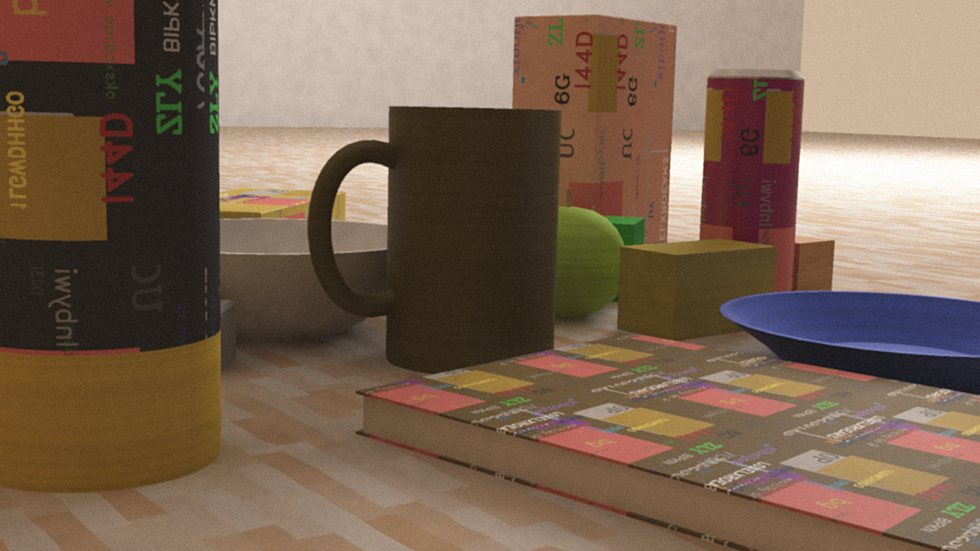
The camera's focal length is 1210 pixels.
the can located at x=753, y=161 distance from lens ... 65.2 centimeters.
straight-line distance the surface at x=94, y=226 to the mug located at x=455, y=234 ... 18.5 centimeters.
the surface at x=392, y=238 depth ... 51.5 centimeters.
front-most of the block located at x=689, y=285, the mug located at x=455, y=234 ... The mug.
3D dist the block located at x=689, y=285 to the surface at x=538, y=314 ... 10.8 centimeters.
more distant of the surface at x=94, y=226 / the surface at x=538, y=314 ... The surface at x=538, y=314.
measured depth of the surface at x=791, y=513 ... 30.3 centimeters.
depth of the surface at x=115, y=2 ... 32.9 centimeters.
